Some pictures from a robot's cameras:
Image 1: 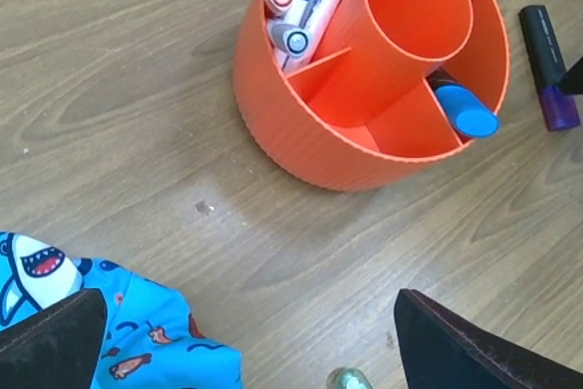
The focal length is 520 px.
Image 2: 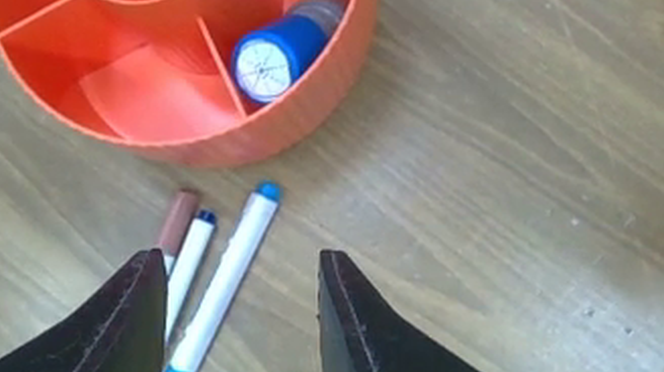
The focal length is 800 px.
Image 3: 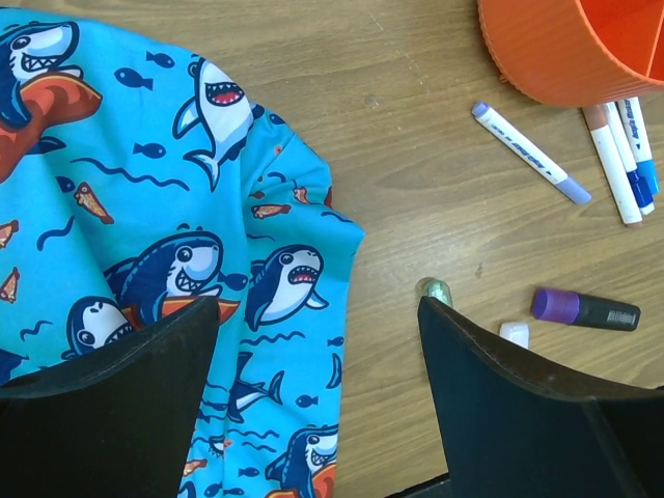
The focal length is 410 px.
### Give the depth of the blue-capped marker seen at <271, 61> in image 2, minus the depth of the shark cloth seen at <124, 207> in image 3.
68 mm

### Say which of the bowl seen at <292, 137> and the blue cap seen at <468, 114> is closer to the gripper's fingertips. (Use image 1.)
the bowl

